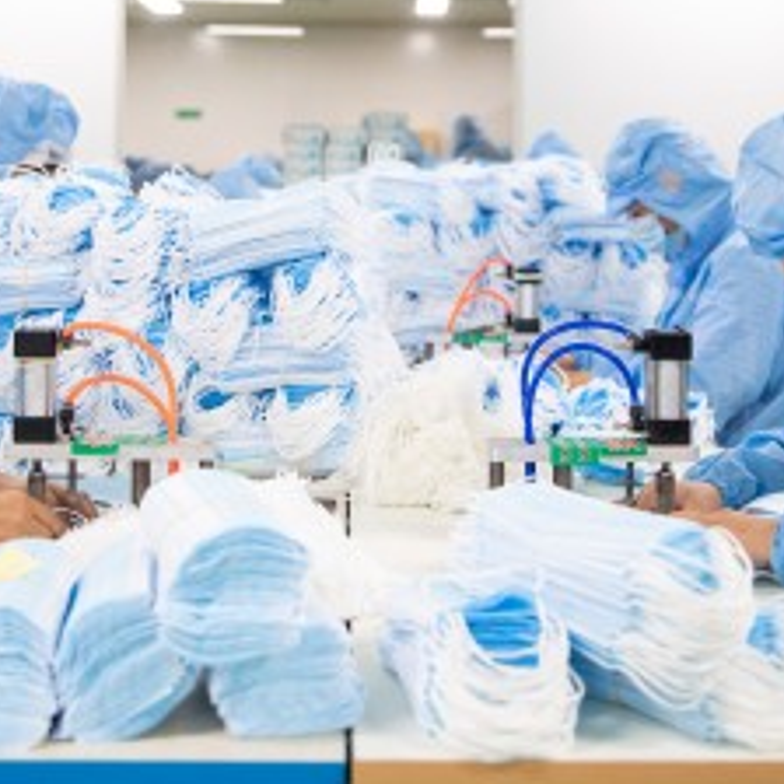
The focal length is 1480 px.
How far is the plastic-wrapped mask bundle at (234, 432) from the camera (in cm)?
237.5
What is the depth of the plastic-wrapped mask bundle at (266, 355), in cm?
235.9
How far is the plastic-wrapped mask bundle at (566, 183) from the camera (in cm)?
348.0
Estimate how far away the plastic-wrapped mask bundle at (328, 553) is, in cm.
146.3
